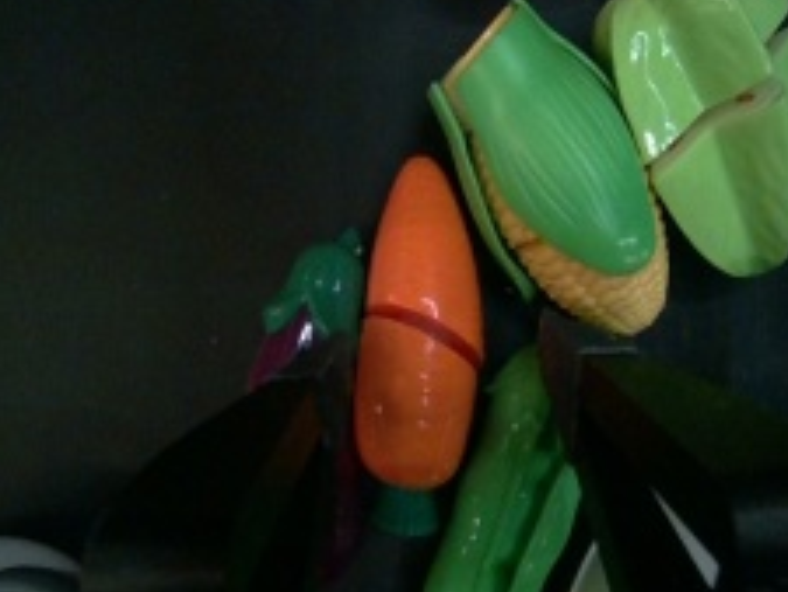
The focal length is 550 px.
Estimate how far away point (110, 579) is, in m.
0.070
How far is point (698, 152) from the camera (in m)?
0.144
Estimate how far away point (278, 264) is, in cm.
18.0
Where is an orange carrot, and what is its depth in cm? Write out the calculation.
Pixel: (422, 338)
Edge pixels: (367, 317), (481, 331)
Size in the image = sqrt((481 - 367)^2 + (331 - 317)^2) = 115 px
Real size ≈ 3.3 cm
Distance = focal length * real size / size in the image = 550 * 3.3 / 115 = 15.8 cm
